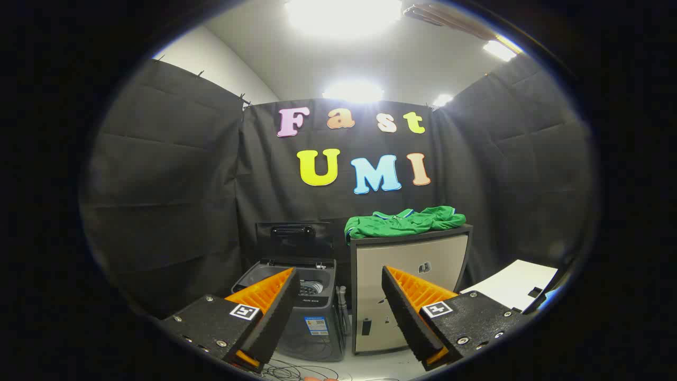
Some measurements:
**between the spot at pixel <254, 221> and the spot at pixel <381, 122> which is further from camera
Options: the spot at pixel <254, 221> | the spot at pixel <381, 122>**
the spot at pixel <381, 122>

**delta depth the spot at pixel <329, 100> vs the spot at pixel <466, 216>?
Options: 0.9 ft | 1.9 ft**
0.9 ft

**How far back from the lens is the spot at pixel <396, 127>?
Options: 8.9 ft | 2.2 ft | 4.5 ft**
4.5 ft

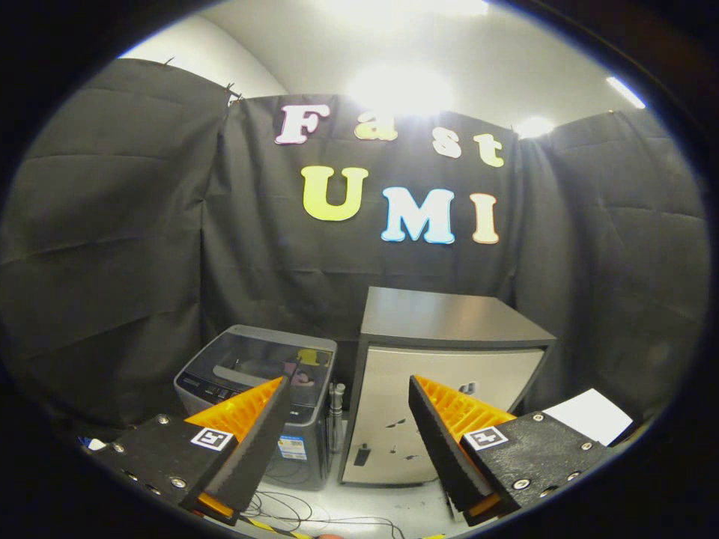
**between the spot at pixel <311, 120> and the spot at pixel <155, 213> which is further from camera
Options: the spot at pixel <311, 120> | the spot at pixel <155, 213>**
the spot at pixel <311, 120>

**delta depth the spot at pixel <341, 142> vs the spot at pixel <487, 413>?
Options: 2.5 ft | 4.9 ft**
2.5 ft

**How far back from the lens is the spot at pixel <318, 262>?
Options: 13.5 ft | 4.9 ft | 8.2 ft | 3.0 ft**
3.0 ft

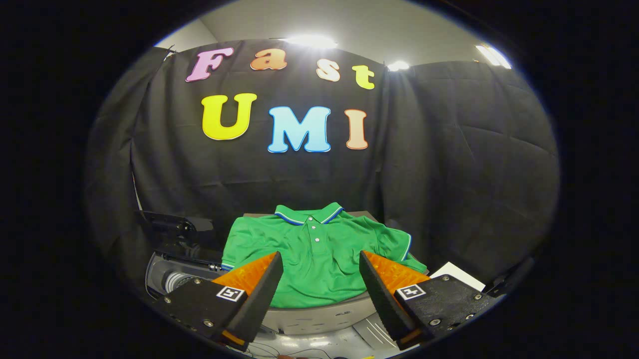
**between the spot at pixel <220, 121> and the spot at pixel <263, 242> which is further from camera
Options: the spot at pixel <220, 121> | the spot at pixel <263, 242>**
the spot at pixel <220, 121>

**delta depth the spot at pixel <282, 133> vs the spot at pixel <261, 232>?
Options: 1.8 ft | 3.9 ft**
1.8 ft

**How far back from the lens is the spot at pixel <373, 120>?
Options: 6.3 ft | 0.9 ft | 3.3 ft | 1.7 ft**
3.3 ft

